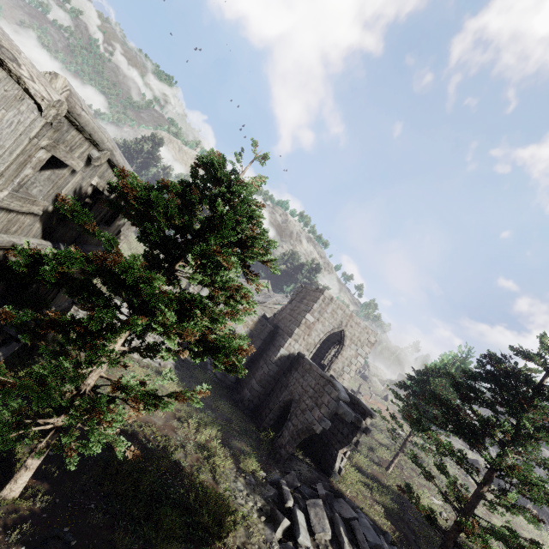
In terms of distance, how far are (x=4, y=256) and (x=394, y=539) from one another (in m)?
18.3

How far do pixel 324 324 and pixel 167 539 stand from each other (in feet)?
46.3

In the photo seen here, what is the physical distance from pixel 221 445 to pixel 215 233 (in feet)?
36.3

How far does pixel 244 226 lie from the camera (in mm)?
7023

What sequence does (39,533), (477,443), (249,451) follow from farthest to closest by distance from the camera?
(249,451)
(477,443)
(39,533)

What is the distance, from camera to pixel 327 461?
15422 millimetres

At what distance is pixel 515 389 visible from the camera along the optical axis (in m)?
10.6

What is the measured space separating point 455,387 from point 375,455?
13.5m

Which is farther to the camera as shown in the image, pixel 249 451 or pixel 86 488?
pixel 249 451

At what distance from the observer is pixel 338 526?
10.0 metres

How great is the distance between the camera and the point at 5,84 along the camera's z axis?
4.13m

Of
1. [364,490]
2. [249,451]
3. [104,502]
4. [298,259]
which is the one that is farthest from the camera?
[298,259]

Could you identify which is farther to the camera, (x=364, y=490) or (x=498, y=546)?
(x=498, y=546)

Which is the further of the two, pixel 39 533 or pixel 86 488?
pixel 86 488

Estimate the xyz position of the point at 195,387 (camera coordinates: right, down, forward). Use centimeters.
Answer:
(-481, 684, 1664)

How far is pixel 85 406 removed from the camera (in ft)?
19.4

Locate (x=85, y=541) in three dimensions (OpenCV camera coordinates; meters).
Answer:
(-4.41, 6.24, 6.41)

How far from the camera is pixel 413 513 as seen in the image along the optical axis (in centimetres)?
1598

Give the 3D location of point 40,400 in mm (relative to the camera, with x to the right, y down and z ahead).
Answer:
(-4597, 2471, 5398)

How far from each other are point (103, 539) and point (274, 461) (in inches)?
336

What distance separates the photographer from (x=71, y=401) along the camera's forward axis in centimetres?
588

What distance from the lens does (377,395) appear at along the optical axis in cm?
5394

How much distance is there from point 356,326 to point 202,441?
12707mm
